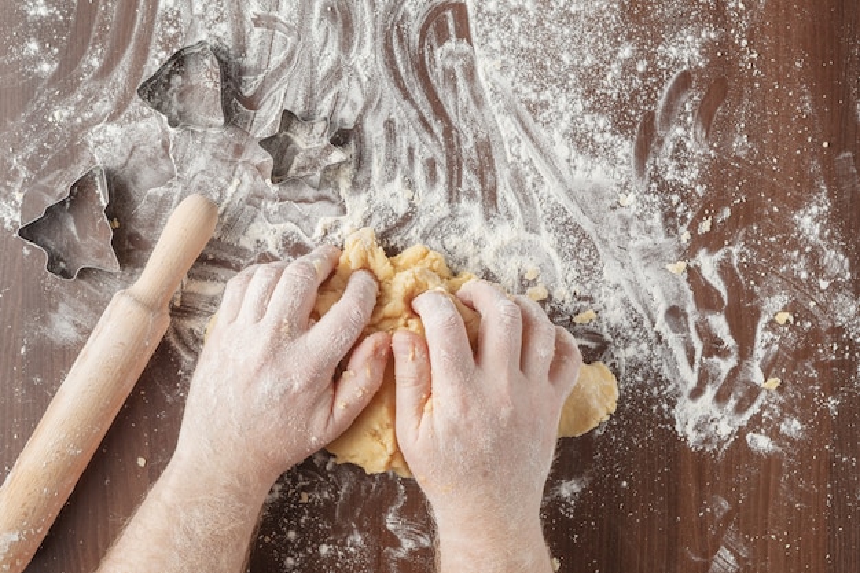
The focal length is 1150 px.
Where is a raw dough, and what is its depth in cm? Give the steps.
Location: (400, 313)
Opposite edges: (320, 291), (590, 429)
Span in pixels = sqrt((590 - 320)**2 + (429 - 291)**2) = 303 px
Real span ~ 18.7 cm
Depth = focal length * real span / span in pixels = 1150 * 18.7 / 303 = 71.0 cm
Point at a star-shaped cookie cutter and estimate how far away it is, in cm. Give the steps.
Location: (302, 149)
Opposite edges: (260, 146), (348, 154)
Span in pixels = sqrt((348 - 260)**2 + (154 - 146)**2) = 88 px
Real span ~ 5.7 cm
Depth = focal length * real span / span in pixels = 1150 * 5.7 / 88 = 74.5 cm
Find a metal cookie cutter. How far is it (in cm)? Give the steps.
Location: (76, 230)
Opposite edges: (59, 276), (98, 166)
Span in pixels = sqrt((98 - 59)**2 + (276 - 166)**2) = 117 px
Real span ~ 7.5 cm
Depth = focal length * real span / span in pixels = 1150 * 7.5 / 117 = 73.7 cm
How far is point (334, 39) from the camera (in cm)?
75.3
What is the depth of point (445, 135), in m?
0.753
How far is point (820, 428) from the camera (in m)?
0.755
